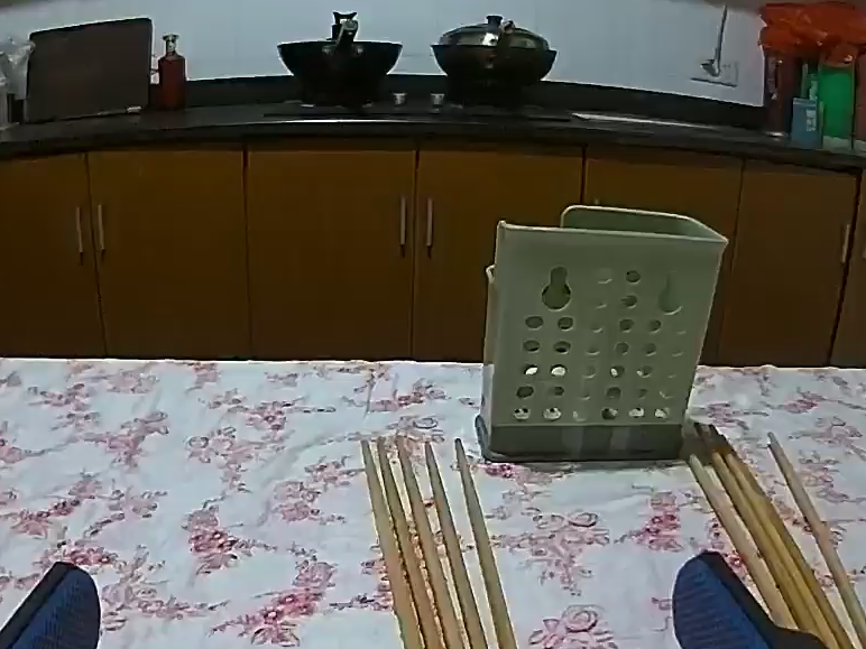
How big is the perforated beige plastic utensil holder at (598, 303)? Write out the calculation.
Real size ≈ 15.7 cm
Opposite edges: (593, 460), (611, 208)
Size in pixels = √((611 - 593)² + (460 - 208)²) = 253 px
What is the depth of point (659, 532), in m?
0.342
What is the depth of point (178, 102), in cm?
188.9
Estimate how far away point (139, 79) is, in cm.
186.5
